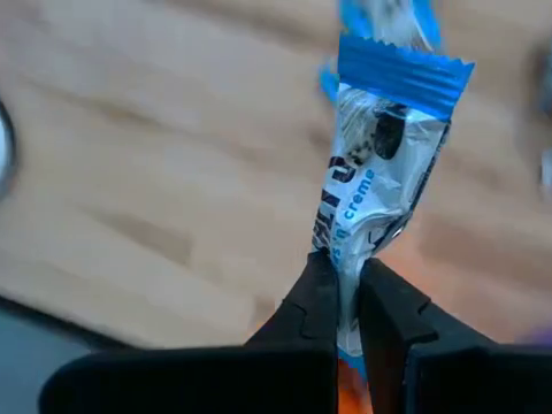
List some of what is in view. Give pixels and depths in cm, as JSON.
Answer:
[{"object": "blue-and-white candy bar", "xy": [380, 173], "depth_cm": 9.1}]

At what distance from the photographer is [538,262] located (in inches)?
11.11

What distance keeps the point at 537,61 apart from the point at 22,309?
1.767 ft

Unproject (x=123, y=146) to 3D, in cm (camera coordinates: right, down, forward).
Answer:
(-13.5, -5.4, 35.3)

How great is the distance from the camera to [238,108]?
0.317 m

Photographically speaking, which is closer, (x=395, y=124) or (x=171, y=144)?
(x=395, y=124)

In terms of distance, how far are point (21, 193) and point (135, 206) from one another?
12.2cm

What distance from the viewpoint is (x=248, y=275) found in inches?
13.82

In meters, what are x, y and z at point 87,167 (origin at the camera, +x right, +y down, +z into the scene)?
(-0.173, -0.037, 0.368)

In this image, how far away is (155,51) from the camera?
325mm

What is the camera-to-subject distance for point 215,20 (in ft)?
1.001

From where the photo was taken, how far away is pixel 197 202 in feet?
1.139

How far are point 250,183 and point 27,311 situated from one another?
293mm

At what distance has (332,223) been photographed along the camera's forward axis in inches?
3.75

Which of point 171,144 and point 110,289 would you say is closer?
point 171,144

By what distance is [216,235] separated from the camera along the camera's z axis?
0.349m

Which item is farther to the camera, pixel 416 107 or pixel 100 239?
pixel 100 239

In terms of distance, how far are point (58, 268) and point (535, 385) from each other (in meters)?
0.446
